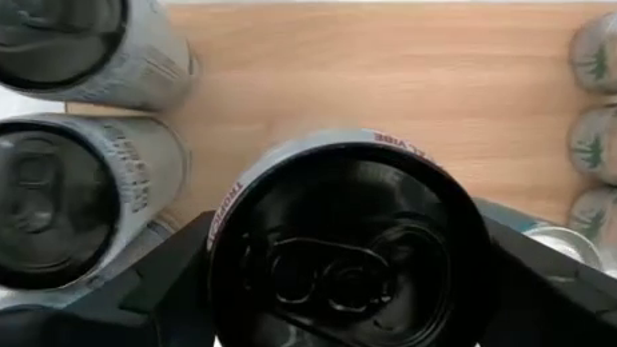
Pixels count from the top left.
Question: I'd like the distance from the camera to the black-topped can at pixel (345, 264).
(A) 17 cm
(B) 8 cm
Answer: B

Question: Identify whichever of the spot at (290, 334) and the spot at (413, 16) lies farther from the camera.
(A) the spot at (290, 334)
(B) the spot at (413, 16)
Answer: B

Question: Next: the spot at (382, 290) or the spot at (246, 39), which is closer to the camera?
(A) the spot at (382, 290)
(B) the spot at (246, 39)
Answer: A

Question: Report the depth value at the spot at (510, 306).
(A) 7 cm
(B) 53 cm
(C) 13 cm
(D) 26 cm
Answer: A

